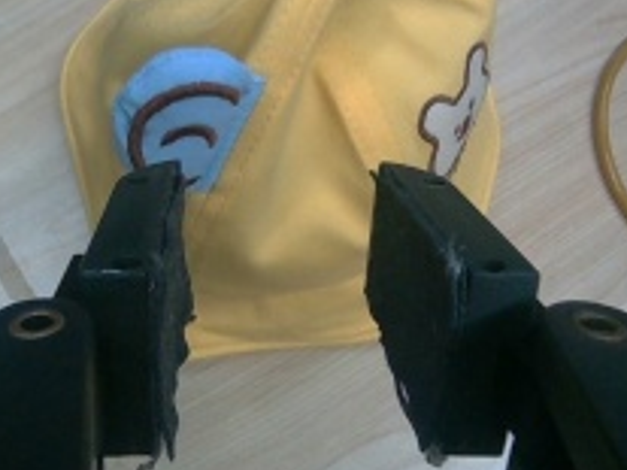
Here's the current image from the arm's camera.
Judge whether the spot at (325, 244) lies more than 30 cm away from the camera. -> Nope.
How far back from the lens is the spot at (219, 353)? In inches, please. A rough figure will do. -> 11 in.
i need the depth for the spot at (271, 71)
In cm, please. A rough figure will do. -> 18 cm.
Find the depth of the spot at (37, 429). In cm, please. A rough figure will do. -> 6 cm.
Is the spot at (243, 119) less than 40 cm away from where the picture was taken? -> Yep.
